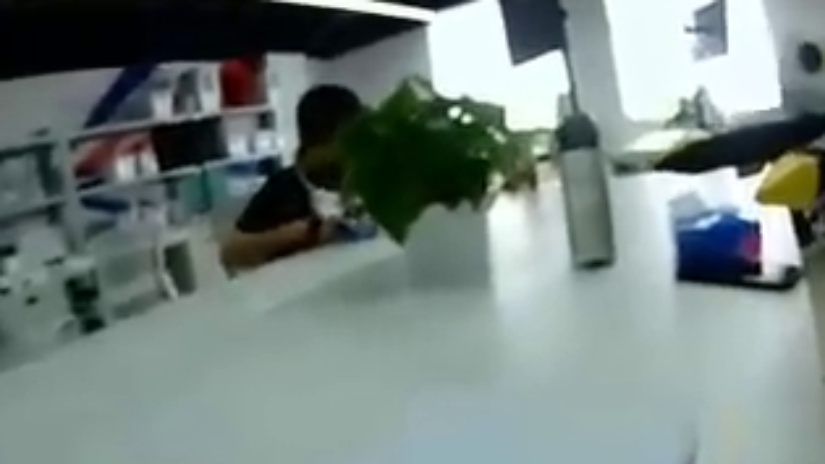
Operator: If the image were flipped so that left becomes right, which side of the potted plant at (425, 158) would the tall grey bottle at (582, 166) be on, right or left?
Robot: left
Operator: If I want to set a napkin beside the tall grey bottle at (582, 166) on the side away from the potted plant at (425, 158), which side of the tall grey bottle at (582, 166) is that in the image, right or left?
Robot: right
